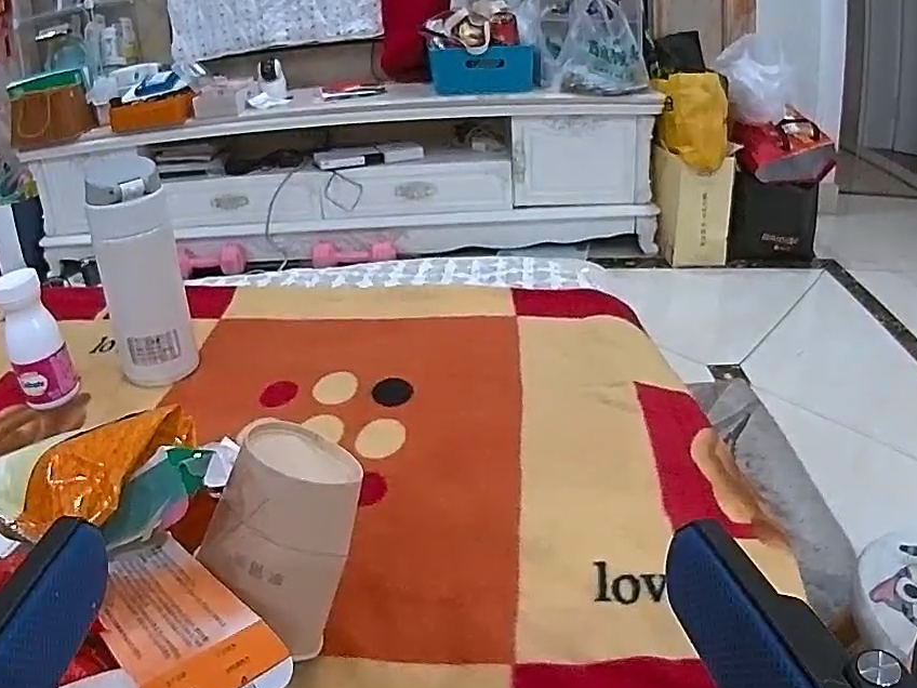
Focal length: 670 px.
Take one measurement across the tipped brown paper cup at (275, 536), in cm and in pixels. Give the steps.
Physical span ≈ 6.1 cm
Edge pixels: (212, 519), (347, 557)
Apparent span = √((347 − 212)² + (557 − 519)²) = 140 px
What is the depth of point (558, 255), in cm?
184.9
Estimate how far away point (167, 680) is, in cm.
21.0
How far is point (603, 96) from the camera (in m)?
1.644
